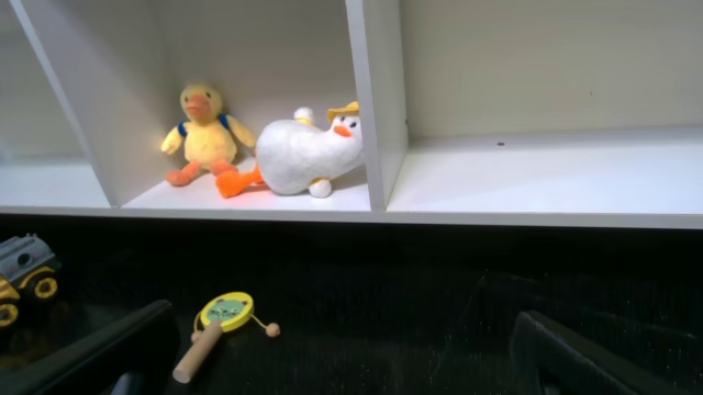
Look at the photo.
Which gripper-frame move puts the fingers right at the rattle? Answer: About 122 mm to the left, 185 mm down and 175 mm forward.
the white goose plush less than 110 mm from the end effector fingertips Answer: no
What lateral correction lines the TCP up with the yellow plush duck? Answer: 193 mm to the left.
how far do the fingers have to go forward to get to the wooden handle Answer: Close to 114 mm.
